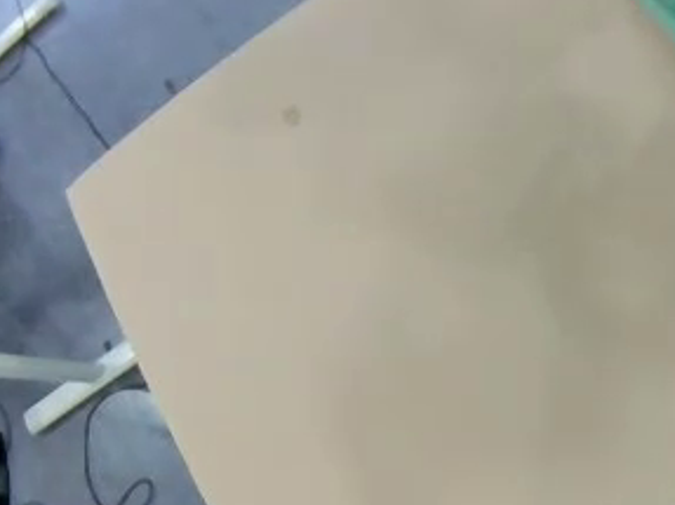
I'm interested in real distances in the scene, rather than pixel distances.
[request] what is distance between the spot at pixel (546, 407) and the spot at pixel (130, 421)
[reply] About 137.4 cm
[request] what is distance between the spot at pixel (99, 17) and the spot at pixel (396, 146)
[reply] About 159.8 cm
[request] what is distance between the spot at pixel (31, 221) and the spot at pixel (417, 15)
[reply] About 154.7 cm
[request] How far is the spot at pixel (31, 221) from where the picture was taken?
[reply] About 207.7 cm
